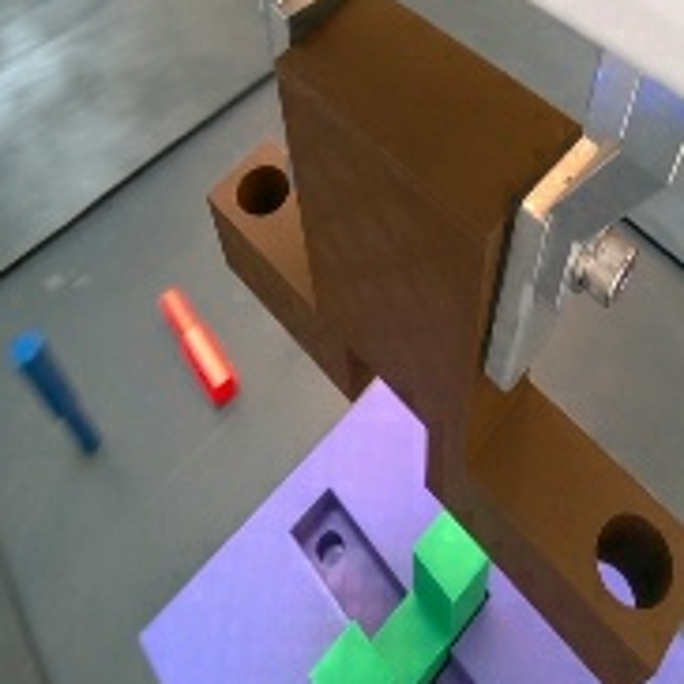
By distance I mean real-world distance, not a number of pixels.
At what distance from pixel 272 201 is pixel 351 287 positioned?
0.296 feet

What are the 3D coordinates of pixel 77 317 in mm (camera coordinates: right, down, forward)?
(-243, -17, 554)

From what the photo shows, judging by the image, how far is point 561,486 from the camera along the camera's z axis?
171 mm

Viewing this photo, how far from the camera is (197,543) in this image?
437 mm

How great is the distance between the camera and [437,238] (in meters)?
0.127

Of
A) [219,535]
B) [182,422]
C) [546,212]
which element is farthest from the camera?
[182,422]

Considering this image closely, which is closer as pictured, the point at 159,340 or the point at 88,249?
the point at 159,340

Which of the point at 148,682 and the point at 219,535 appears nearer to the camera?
the point at 148,682

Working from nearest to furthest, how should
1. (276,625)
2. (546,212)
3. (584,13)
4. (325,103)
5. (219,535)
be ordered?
(584,13), (546,212), (325,103), (276,625), (219,535)

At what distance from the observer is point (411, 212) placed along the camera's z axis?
0.130m

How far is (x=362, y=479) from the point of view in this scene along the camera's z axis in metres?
0.384

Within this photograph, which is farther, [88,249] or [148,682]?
[88,249]

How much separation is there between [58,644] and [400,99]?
405 millimetres

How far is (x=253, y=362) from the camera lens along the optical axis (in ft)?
1.659

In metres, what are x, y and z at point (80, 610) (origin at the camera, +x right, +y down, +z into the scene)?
(-0.186, 0.145, 0.424)

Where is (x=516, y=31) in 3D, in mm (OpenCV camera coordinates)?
(178, -236, 594)

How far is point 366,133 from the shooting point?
132 millimetres

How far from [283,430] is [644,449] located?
0.906 ft

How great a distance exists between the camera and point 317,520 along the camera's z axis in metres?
0.392

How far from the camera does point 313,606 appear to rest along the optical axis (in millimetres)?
350

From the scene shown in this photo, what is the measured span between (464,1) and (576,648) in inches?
22.77

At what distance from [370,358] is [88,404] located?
0.389 meters

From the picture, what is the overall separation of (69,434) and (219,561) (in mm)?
200
